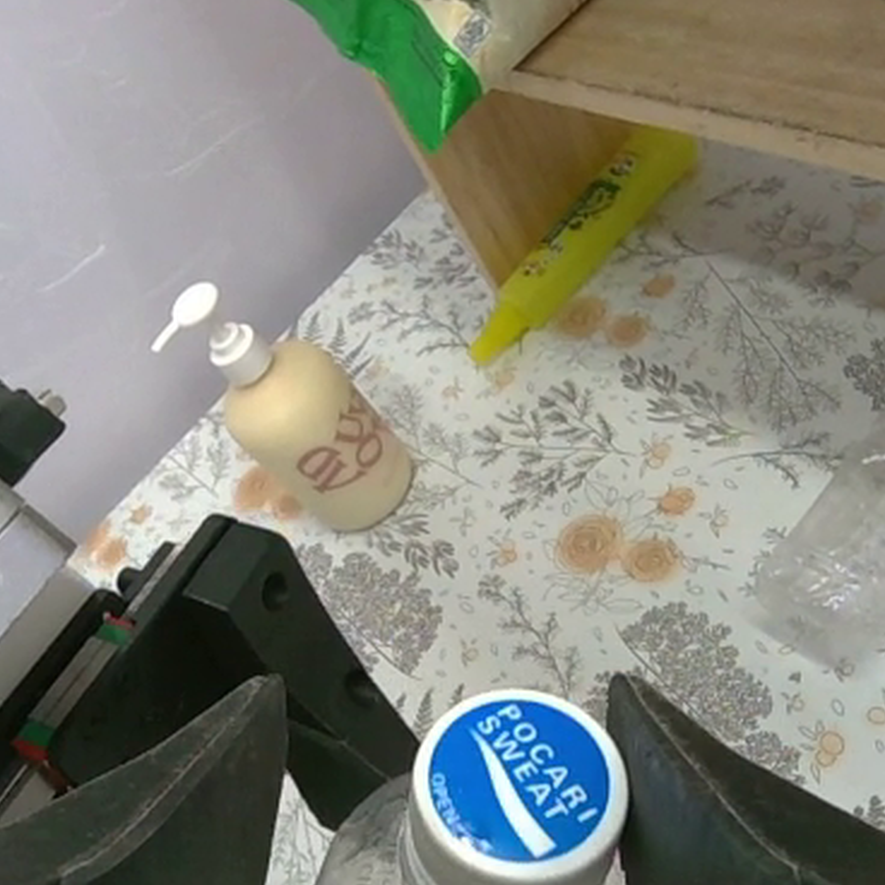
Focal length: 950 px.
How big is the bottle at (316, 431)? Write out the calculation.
Real size ≈ 16.3 cm
Opposite edges: (214, 329), (394, 509)
Apparent size = √((394 - 214)² + (509 - 329)²) = 255 px
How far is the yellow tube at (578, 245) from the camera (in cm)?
64.9
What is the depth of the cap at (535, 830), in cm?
12.3
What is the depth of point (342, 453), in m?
0.579
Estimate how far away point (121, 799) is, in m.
0.094
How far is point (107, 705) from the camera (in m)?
0.175
